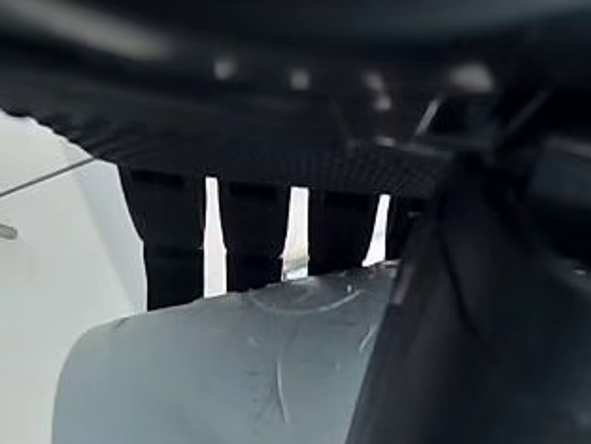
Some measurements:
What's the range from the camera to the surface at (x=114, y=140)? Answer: Roughly 8.3 centimeters.
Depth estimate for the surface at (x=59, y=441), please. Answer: I'd estimate 10.2 centimeters.
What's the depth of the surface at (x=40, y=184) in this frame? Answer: It's roughly 46.3 centimeters from the lens.
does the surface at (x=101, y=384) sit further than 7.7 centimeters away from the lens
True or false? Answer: True
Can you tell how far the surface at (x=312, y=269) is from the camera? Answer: Estimated at 14.3 centimeters.
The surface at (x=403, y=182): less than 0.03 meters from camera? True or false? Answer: False
